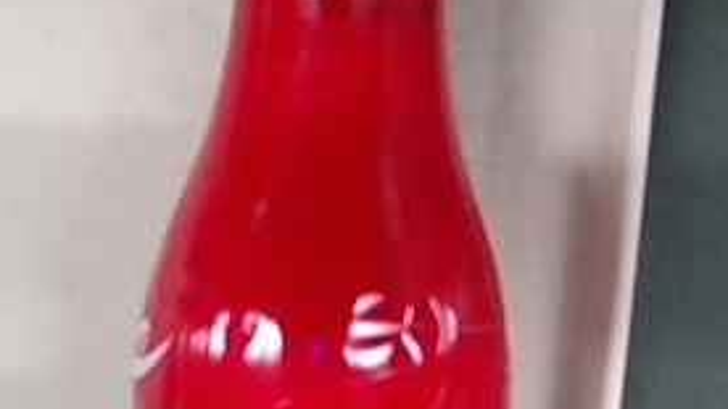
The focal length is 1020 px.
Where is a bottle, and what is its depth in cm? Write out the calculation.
Location: (323, 357)
Endpoints: (152, 288), (498, 293)
Span in pixels = sqrt((498 - 152)^2 + (293 - 288)^2) = 346 px
Actual span ≈ 4.1 cm
Distance = focal length * actual span / span in pixels = 1020 * 4.1 / 346 = 12.1 cm
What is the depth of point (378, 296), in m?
0.112
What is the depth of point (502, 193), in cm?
17.3
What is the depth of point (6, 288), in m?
0.175
